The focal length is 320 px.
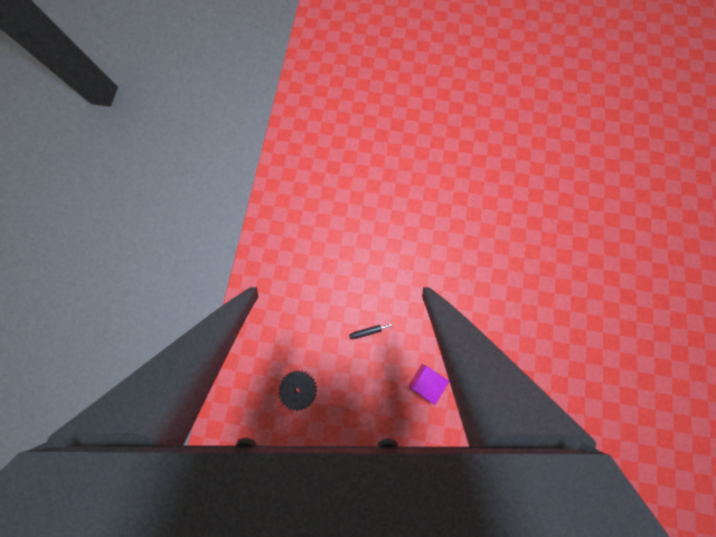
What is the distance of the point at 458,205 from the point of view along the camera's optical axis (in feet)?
1.390

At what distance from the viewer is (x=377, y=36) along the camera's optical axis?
1.585ft

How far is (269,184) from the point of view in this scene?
0.437m

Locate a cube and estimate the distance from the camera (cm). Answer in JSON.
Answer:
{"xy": [429, 384], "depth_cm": 35.0}

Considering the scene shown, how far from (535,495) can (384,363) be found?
0.330 metres

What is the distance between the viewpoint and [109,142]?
1.305 metres

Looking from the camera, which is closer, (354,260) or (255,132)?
(354,260)

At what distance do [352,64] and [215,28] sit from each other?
136.3cm

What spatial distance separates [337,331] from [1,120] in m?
1.900

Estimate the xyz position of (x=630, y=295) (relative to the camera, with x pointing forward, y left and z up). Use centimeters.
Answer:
(39.3, -33.9, -3.4)

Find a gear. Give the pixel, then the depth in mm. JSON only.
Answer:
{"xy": [294, 396], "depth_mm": 370}

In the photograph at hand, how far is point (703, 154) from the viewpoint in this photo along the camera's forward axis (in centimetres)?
42.9

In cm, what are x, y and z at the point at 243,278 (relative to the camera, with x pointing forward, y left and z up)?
(41.1, 14.9, -1.2)

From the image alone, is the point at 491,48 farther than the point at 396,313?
Yes

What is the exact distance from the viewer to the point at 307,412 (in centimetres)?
37.5

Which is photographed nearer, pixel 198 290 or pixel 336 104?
pixel 336 104

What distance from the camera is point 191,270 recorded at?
1184 mm

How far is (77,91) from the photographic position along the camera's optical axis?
1265 millimetres

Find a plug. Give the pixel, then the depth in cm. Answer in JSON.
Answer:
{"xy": [368, 331], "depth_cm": 38.3}

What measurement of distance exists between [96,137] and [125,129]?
0.123 m
